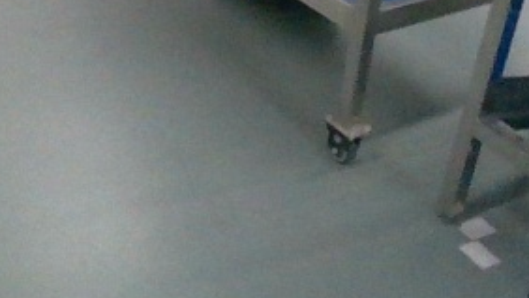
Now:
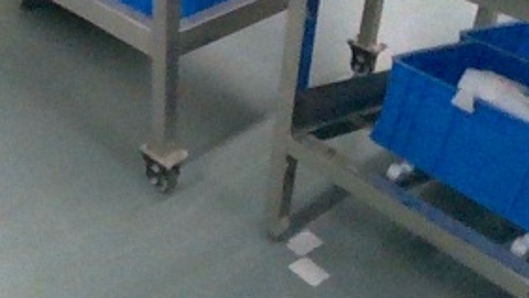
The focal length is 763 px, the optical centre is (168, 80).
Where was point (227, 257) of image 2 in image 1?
[398, 230]
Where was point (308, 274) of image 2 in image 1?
[478, 257]
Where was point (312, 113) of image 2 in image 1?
[503, 103]
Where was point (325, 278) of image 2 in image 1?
[495, 263]
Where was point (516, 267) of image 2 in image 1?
out of view
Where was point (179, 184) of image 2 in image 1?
[358, 157]
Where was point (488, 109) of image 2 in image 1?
out of view
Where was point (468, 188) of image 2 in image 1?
out of view
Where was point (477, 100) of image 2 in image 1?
out of view
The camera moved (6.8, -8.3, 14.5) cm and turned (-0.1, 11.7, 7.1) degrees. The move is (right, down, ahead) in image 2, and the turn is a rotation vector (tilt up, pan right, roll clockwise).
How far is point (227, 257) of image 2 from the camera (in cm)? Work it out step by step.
In image 1: (398, 230)
Lens distortion: small
With the camera's turn undone = (398, 230) rotated by (0.1, -11.7, -7.1) degrees = (252, 204)
Shift in y = 204 - 257 = -53 px
Pixels from centre = 204 - 80 = 124 px
Depth = (focal length * move down - pixels from centre * move ahead) / shift = (763 * (-8.3) - 124 * 14.5) / (-53) = (-6332.9 - 1798) / (-53) = -8130.9 / (-53) = 153.4 cm
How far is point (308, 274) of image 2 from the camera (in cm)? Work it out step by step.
In image 1: (478, 257)
Lens distortion: small
With the camera's turn undone = (478, 257) rotated by (0.1, -11.7, -7.1) degrees = (326, 217)
Shift in y = 217 - 274 = -57 px
Pixels from centre = 217 - 80 = 137 px
Depth = (focal length * move down - pixels from centre * move ahead) / shift = (763 * (-8.3) - 137 * 14.5) / (-57) = (-6332.9 - 1986.5) / (-57) = -8319.4 / (-57) = 146.0 cm
